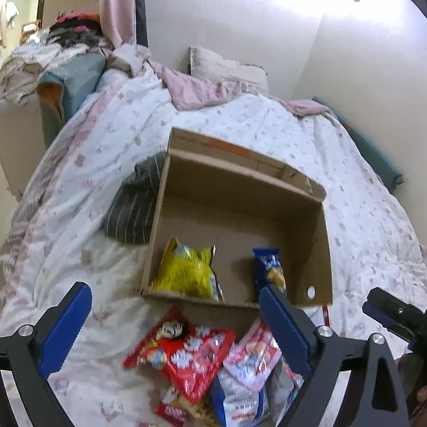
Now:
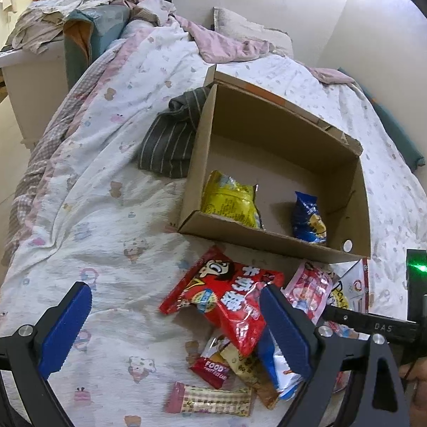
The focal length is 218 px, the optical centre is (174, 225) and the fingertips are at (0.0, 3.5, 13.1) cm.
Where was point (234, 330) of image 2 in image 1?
[183, 384]
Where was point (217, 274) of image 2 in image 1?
[170, 337]
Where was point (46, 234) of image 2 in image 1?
[29, 295]
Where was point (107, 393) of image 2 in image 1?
out of view
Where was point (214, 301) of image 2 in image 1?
[165, 361]
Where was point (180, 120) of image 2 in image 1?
[142, 188]
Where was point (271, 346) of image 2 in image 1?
[222, 394]
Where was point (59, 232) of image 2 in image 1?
[39, 294]
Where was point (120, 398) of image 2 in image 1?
out of view
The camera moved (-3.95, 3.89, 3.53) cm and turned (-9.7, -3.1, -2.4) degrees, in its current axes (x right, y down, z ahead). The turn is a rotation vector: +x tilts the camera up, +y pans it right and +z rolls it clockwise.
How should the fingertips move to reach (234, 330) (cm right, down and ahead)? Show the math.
Same point in image 1: (183, 384)
Lens distortion: too large to triangulate
Depth ≈ 16.7 cm
Right of the camera ≈ 5.2 cm
Down from the camera ≈ 9.0 cm
Offset = (right, down, depth) − fingertips = (5.2, 9.0, 16.7) − (0.0, 3.5, 13.1) = (5.2, 5.5, 3.6) cm
Between the fingers? no
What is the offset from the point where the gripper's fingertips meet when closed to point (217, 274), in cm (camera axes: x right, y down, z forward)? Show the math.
Same point in image 1: (170, 337)
Lens distortion: large, but it has little effect on this depth
With the camera's turn undone = (170, 337) rotated by (9.7, 3.1, 2.4) degrees = (178, 294)
Disparity in x = 178 − 217 = -39 px
Pixels from centre = 178 − 174 = 4 px
Depth = (focal length × move right − pixels from centre × move ahead) ÷ disparity = (218 × (-3.95) − 4 × 3.53) ÷ (-39) = (-861.1 − 14.12) ÷ (-39) = -875.22 ÷ (-39) = 22.4 cm
Right of the camera = (x − centre x) × depth ÷ focal length = (217 − 174) × 22.4 ÷ 218 = 4.4 cm
Down from the camera = (y − centre y) × depth ÷ focal length = (274 − 225) × 22.4 ÷ 218 = 5.0 cm
Offset = (right, down, depth) − fingertips = (4.4, 5.0, 22.4) − (0.0, 3.5, 13.1) = (4.4, 1.5, 9.3) cm
Between the fingers? no
